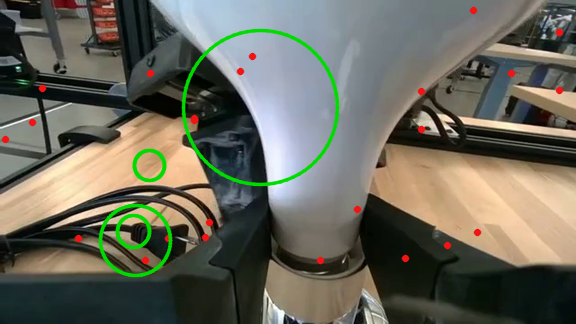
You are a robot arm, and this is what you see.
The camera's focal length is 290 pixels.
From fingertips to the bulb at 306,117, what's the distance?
51 millimetres
